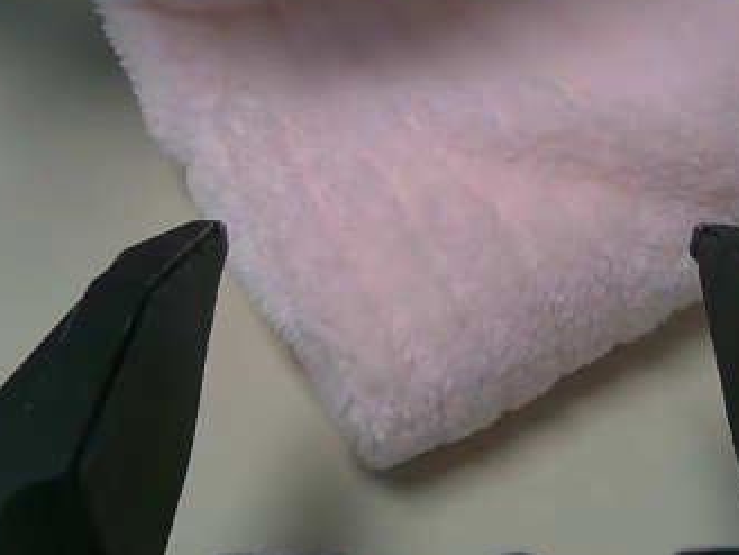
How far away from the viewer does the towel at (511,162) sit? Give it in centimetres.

16.9cm

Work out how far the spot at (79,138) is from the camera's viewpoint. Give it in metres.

0.209m

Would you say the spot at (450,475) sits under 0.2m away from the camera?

yes

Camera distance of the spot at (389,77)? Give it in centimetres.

18.4cm

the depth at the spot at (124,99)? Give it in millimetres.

219mm

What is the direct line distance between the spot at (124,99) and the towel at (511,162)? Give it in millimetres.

105mm

